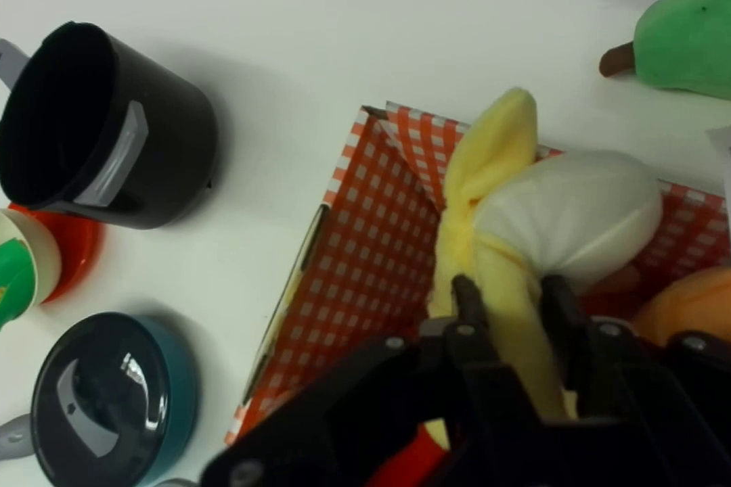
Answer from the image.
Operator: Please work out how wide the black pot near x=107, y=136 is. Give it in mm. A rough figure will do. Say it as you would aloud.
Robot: one hundred thirty-one millimetres
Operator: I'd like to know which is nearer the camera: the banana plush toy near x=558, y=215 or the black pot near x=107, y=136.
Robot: the banana plush toy
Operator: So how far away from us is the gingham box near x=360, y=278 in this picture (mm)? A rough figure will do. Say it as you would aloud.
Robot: two hundred thirty-nine millimetres
